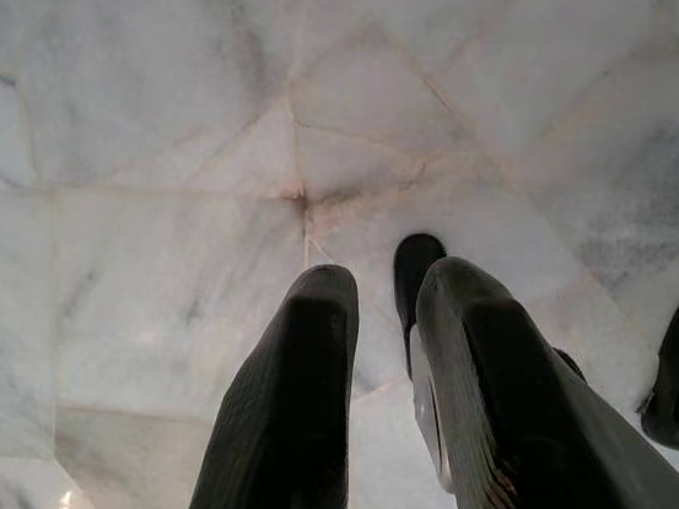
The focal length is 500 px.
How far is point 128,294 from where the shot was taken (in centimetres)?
73.0

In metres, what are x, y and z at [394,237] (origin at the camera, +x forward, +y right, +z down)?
(0.654, 0.072, -0.022)

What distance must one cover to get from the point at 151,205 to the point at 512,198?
0.49 meters

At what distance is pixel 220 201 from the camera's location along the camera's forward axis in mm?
692

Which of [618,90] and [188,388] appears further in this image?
[188,388]

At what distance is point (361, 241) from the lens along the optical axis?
0.66 m

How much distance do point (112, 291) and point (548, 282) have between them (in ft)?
2.00

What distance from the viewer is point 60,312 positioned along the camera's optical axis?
75.2cm

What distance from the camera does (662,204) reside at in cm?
60.5

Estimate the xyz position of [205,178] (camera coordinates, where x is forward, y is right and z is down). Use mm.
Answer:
(693, -185, -105)

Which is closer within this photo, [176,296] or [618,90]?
[618,90]

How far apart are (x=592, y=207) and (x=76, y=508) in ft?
2.85

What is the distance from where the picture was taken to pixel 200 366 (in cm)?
72.0

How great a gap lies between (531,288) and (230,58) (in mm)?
502

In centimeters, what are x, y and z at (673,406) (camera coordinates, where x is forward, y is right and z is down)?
(60.3, 41.3, 18.8)

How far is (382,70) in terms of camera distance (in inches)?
25.23

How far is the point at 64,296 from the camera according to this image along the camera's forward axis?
749 millimetres

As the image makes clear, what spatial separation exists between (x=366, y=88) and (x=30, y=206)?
52.3cm

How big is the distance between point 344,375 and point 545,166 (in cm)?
61.9

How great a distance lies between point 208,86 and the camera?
680mm
